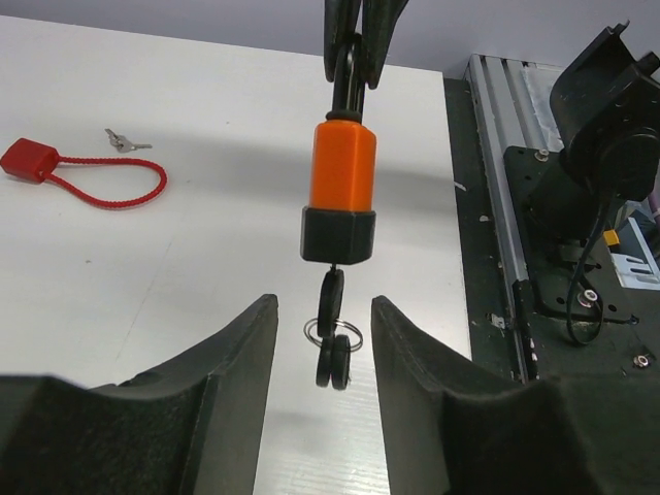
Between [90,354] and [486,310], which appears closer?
[90,354]

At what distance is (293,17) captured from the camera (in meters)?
0.55

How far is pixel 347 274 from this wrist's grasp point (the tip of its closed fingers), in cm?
16.8

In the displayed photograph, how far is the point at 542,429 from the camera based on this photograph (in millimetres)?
38

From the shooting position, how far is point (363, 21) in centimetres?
11.9

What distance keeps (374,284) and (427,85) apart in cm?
31.5

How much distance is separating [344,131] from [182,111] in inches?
14.81

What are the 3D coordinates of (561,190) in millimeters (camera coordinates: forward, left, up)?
(315, -182, 50)

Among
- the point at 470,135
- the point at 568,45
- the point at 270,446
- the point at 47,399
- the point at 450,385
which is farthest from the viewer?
the point at 568,45

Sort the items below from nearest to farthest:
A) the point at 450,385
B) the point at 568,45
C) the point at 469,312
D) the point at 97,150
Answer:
the point at 450,385
the point at 469,312
the point at 97,150
the point at 568,45

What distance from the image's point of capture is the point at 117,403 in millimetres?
42

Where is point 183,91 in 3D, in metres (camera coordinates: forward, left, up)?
(0.453, 0.170, 0.185)

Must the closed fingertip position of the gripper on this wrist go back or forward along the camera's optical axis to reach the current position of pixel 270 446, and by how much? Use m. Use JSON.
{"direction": "forward", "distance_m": 0.087}

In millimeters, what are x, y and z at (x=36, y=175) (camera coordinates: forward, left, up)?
(343, 256, 67)

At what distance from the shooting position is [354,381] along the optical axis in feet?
0.87

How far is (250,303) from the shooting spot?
0.29 m

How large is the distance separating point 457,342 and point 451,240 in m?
0.10

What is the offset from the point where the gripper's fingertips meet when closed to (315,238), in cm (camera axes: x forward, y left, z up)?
(-3.2, 0.1, 2.3)

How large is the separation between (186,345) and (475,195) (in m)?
0.31

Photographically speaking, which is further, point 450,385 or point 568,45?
point 568,45

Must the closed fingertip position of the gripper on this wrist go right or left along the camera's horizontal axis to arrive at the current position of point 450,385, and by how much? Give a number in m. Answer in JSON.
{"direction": "right", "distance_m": 0.025}

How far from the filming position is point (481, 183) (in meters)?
0.42

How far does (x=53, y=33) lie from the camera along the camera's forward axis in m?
0.51

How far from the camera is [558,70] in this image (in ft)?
1.80

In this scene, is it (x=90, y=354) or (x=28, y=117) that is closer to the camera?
(x=90, y=354)

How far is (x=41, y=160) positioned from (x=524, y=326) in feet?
1.39

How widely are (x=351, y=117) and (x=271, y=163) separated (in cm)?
28.4
